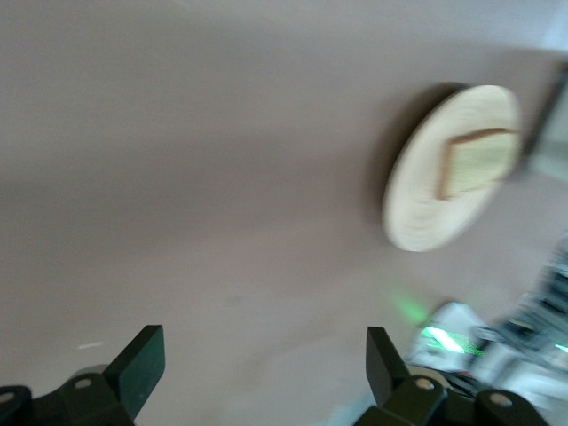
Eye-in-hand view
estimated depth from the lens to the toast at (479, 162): 59.5 centimeters.
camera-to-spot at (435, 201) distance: 62.1 centimeters.
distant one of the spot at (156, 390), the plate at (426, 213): The plate at (426, 213).
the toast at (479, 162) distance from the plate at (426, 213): 12.4 centimeters.
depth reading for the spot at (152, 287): 42.3 centimeters.
